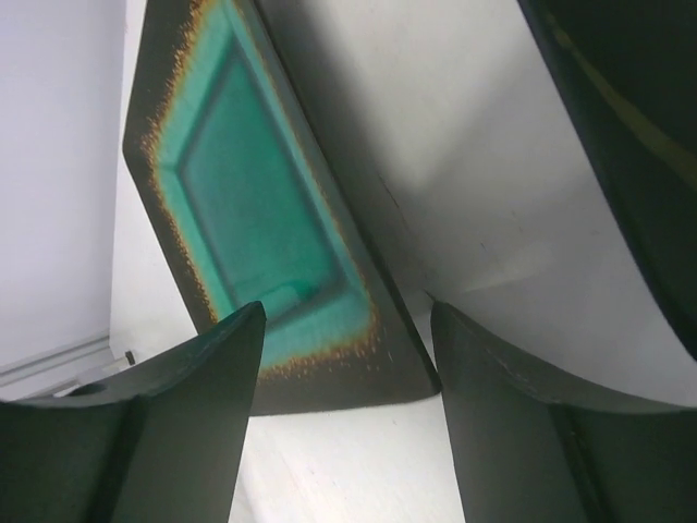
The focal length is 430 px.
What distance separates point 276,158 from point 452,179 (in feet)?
0.277

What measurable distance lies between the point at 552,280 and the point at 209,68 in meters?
0.182

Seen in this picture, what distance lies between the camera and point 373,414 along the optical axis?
206mm

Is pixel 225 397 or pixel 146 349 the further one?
pixel 146 349

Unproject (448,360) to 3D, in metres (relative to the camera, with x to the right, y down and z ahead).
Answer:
(0.030, 0.028, 0.130)

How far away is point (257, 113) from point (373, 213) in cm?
7.1

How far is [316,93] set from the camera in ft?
0.575

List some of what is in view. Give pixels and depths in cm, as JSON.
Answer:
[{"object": "teal plate", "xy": [261, 218], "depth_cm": 21.1}]

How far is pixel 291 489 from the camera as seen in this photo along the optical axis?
0.312 metres

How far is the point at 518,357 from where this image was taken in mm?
96

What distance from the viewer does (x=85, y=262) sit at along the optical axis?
1.897ft

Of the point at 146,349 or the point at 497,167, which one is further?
the point at 146,349

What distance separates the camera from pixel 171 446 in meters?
0.076

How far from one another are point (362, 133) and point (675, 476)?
0.142 m

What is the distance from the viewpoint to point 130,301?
22.53 inches

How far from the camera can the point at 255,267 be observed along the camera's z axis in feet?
0.751

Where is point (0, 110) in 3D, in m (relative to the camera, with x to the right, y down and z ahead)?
(-0.284, -0.127, 0.342)

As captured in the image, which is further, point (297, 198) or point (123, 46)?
point (123, 46)
